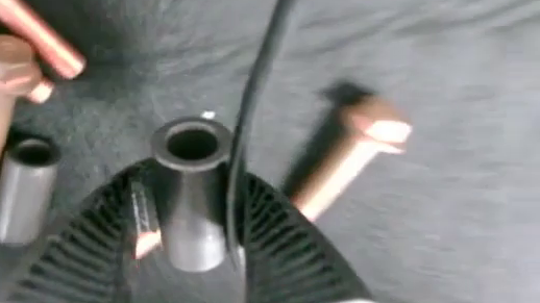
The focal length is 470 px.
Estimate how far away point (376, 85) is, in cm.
16.3
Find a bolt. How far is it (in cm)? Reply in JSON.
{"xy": [376, 129], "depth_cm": 15.8}
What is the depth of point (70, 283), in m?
0.086
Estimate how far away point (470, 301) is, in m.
0.221
